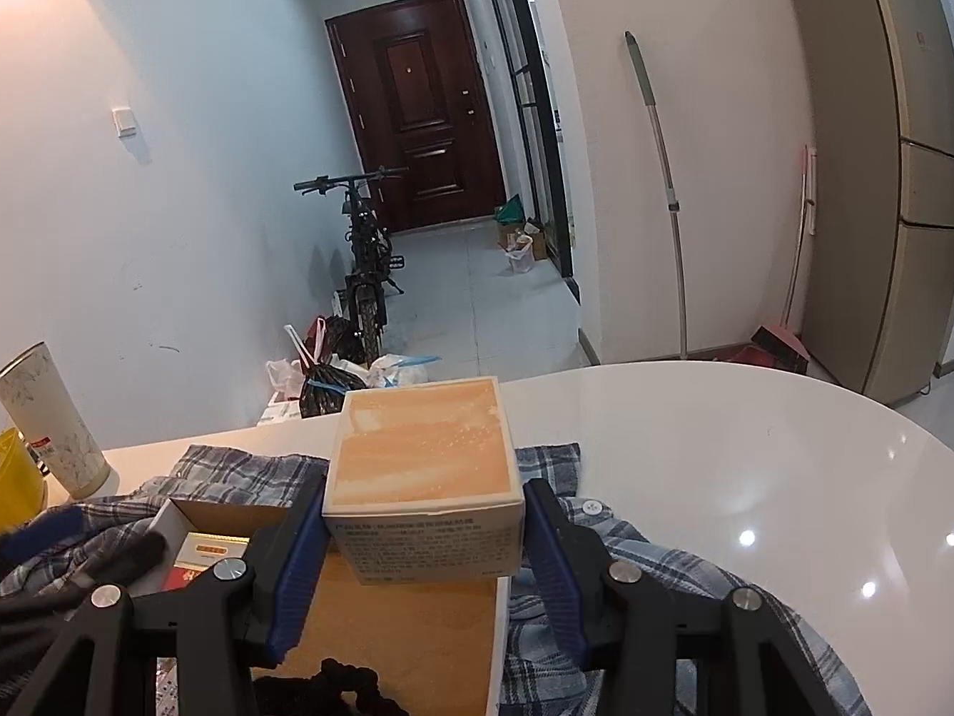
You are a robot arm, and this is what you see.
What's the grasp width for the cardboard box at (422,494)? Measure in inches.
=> 1.9 in
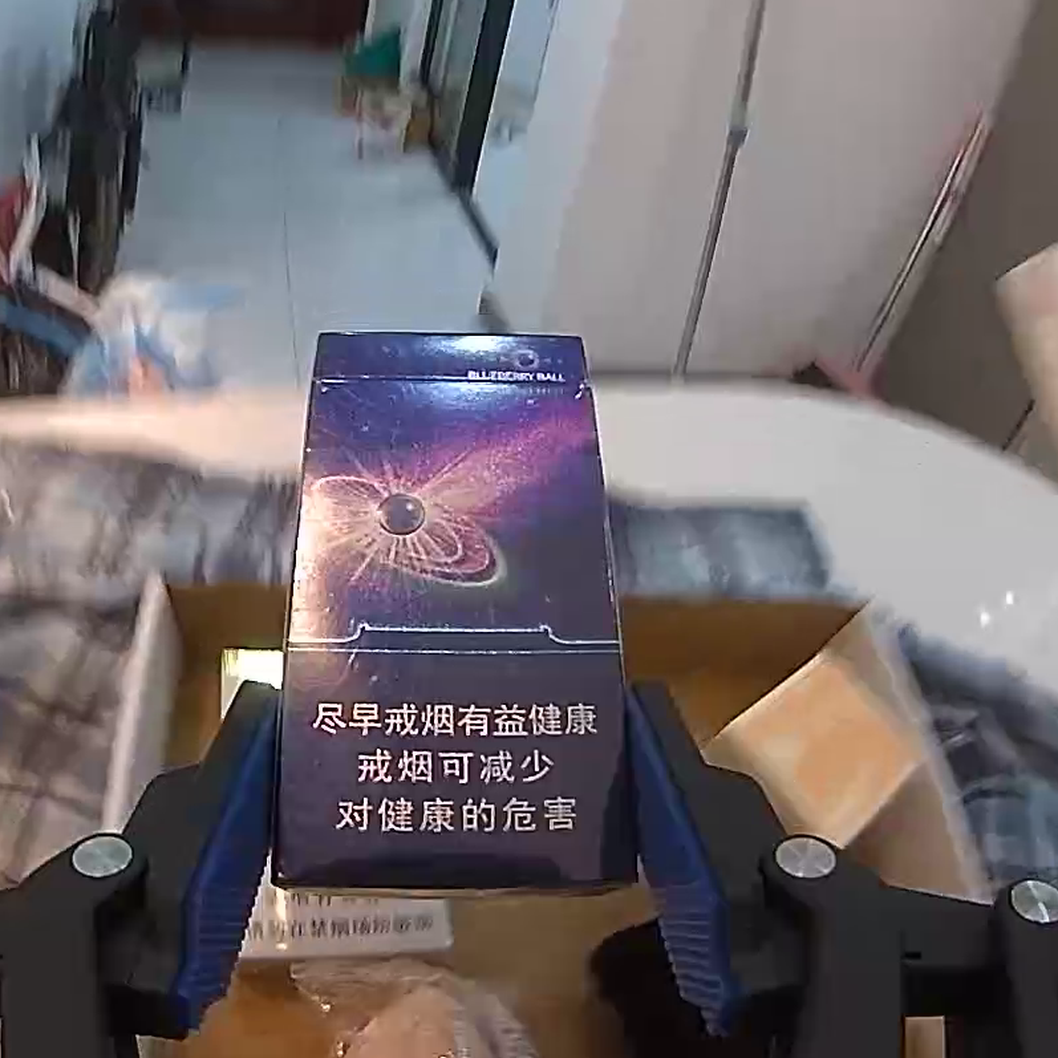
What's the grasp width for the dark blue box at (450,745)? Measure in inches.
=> 1.9 in
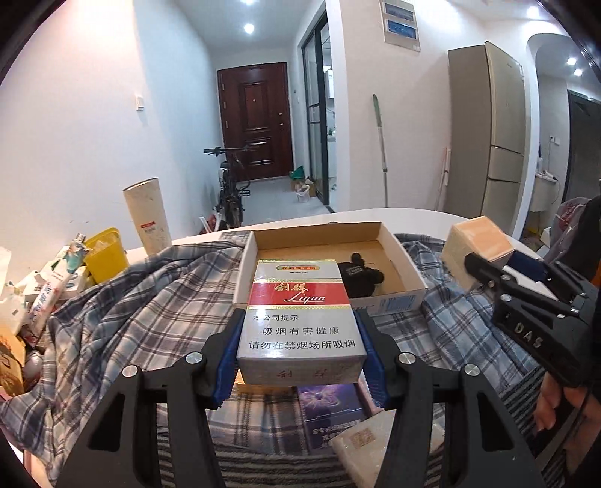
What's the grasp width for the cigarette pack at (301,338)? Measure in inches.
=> 2.1 in
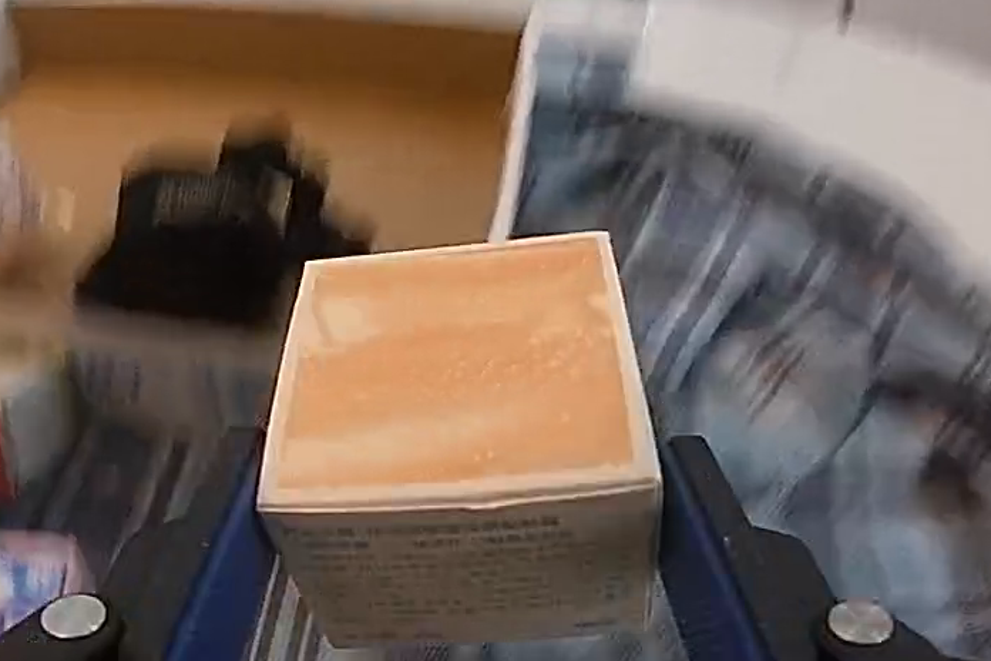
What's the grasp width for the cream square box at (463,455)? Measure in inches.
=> 1.9 in
